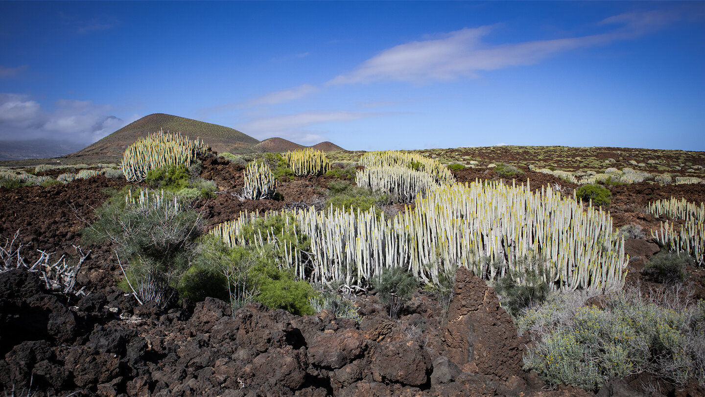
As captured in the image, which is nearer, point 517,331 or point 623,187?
point 517,331

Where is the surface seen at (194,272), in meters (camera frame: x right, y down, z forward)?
(-1.97, 0.92, 4.39)

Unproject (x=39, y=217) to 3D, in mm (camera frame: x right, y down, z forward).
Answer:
(-7316, 446, 8227)

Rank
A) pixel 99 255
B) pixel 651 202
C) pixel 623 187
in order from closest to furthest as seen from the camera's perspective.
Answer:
pixel 99 255, pixel 651 202, pixel 623 187

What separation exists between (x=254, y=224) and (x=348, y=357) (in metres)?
4.11

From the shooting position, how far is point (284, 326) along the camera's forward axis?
3.18 meters

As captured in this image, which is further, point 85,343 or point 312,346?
point 312,346

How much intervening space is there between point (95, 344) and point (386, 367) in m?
2.17

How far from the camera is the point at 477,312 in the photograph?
11.4ft

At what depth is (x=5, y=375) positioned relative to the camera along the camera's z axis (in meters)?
2.04

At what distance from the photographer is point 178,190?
37.1 ft

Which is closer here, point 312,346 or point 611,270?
point 312,346

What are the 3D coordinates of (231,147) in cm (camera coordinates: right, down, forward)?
(-1924, -809, 5591)

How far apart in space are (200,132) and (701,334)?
68.5 m

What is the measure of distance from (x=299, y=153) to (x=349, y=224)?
10.8 metres

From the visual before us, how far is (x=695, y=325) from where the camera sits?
3.21 metres

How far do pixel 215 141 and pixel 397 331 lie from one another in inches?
2407

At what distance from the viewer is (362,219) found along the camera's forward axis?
5902 millimetres

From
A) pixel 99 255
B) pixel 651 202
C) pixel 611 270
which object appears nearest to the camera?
pixel 611 270

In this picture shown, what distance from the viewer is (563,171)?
2500cm

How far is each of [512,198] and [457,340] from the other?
3.98 meters

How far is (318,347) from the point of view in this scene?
121 inches

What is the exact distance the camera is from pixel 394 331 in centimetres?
333
